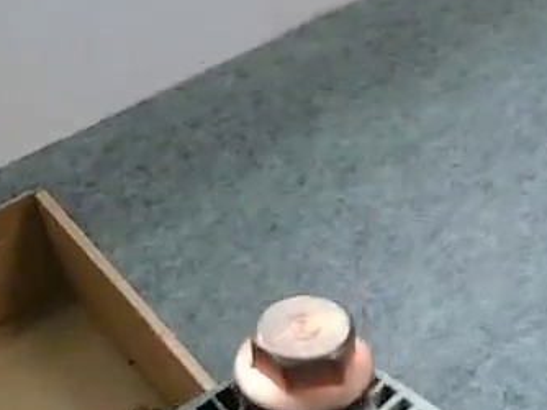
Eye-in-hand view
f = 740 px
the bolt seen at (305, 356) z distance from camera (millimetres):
111
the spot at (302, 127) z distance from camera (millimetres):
498
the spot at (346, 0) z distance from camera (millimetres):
622
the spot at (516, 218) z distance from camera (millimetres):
428
